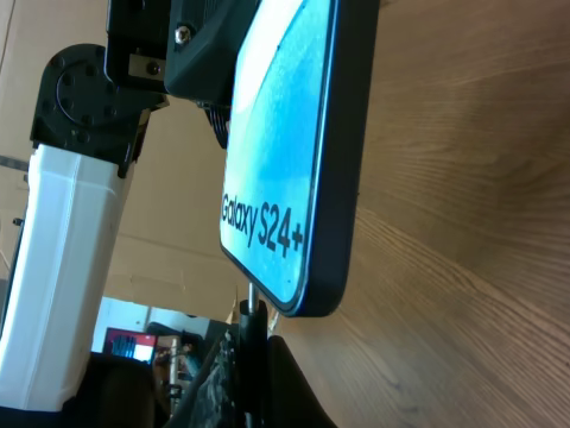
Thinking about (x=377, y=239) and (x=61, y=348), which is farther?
(x=377, y=239)

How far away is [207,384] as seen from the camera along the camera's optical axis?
65 millimetres

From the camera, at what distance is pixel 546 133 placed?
0.359m

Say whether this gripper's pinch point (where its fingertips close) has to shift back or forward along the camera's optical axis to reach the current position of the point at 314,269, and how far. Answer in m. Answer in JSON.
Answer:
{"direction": "back", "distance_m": 0.037}

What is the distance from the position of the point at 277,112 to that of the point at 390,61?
2.238 ft

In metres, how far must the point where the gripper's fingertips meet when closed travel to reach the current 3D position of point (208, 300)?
0.843

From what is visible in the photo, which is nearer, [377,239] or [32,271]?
[32,271]

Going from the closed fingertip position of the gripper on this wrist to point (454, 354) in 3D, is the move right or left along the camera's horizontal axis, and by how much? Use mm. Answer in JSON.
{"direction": "right", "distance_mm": 178}

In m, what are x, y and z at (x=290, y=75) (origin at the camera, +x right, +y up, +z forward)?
(0.001, 0.025, 0.069)

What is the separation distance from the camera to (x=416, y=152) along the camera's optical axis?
1.794 ft

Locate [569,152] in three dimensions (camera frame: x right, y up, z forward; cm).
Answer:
(23.8, 5.1, 33.5)

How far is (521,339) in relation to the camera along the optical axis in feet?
1.107

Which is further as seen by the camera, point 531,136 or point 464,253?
point 464,253

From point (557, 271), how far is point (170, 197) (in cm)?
70.9

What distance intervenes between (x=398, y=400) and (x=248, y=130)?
1.526 feet

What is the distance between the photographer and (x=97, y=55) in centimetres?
21.8

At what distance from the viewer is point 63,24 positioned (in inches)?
28.90

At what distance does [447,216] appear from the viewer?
460 millimetres

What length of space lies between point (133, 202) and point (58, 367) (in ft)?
1.993

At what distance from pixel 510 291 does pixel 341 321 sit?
322 millimetres

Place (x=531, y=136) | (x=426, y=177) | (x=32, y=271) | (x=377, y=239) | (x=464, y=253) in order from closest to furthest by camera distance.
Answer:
(x=32, y=271) < (x=531, y=136) < (x=464, y=253) < (x=426, y=177) < (x=377, y=239)

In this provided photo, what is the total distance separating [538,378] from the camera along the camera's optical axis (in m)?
0.317

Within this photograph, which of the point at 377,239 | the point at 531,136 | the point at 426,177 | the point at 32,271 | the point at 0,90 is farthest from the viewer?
the point at 0,90

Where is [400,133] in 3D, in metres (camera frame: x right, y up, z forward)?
(0.176, 0.122, 0.599)

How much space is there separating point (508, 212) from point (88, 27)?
80.5 cm

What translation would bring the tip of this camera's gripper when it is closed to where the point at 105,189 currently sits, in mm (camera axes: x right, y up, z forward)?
(-110, 50, 146)

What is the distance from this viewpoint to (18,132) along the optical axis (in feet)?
2.464
